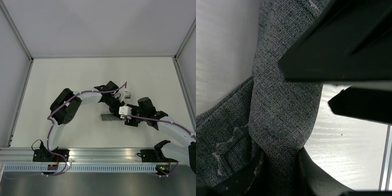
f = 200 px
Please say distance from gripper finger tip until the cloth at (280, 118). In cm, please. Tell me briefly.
Approximately 3.5cm.
